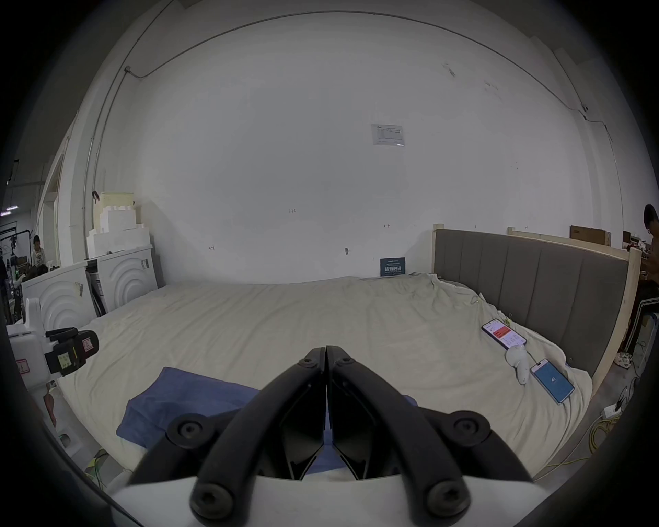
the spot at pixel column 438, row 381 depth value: 35.4 cm.
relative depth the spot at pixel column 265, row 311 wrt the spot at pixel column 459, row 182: -35.4 cm.
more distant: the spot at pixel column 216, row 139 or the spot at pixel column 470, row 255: The spot at pixel column 216, row 139.
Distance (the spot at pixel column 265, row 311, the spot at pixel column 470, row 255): 95.9 cm.
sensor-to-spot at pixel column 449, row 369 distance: 38.1 cm.
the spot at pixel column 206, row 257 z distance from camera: 129.0 cm.
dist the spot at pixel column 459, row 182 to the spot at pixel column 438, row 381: 136.1 cm.
